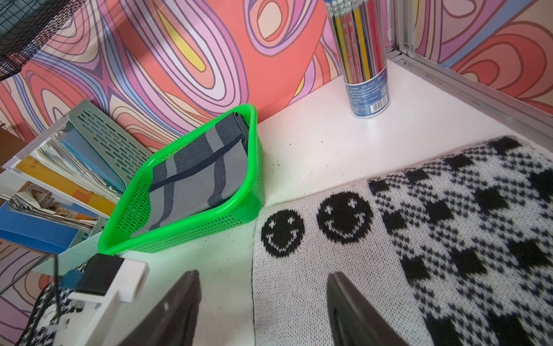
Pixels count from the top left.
1. Along the viewing direction, how far away is the bright green basket in inches? Leave out the unit.
11.6
